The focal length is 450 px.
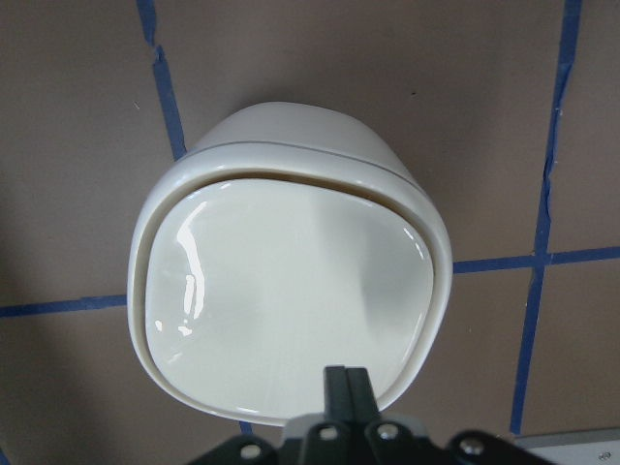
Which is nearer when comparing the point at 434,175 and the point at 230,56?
the point at 230,56

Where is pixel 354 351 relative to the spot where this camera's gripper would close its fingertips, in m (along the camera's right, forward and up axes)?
(0.005, 0.031, 0.008)

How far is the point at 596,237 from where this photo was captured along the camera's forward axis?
320 mm

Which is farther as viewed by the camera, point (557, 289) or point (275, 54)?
point (557, 289)

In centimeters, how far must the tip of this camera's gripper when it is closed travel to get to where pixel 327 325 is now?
3.3

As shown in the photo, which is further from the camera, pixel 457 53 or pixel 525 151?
pixel 525 151

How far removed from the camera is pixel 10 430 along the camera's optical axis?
1.322 feet

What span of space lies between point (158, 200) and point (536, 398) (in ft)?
1.22

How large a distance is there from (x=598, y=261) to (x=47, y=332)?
16.77 inches

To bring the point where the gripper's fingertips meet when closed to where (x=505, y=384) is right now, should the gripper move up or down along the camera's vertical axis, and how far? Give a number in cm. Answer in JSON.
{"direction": "down", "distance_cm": 7.2}

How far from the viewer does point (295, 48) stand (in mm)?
263

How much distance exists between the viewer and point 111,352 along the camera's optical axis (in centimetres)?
36.4

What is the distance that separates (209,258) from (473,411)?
1.062 ft

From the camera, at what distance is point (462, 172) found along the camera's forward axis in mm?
298

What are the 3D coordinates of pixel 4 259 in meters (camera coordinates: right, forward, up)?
(-0.227, 0.325, -0.022)

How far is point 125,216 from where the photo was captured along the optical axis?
31.0 centimetres

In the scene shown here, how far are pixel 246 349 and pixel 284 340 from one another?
0.02 m

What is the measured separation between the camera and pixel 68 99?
10.82 inches

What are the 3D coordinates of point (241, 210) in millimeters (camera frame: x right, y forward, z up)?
(-27, 161, 7)

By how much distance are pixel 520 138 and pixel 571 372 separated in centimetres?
21.7

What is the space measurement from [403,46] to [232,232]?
16.8 centimetres

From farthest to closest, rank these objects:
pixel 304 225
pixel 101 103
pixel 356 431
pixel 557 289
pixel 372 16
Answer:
pixel 557 289
pixel 101 103
pixel 372 16
pixel 304 225
pixel 356 431

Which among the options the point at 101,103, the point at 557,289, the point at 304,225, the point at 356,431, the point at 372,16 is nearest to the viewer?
the point at 356,431

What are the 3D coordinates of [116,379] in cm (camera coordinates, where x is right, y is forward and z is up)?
(-16.8, 37.7, -12.6)

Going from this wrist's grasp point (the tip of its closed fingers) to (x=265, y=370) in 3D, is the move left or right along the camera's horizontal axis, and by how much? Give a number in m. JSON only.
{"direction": "left", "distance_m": 0.032}

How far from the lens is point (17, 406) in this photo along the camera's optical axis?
1.279ft

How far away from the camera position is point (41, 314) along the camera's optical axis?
1.139 ft
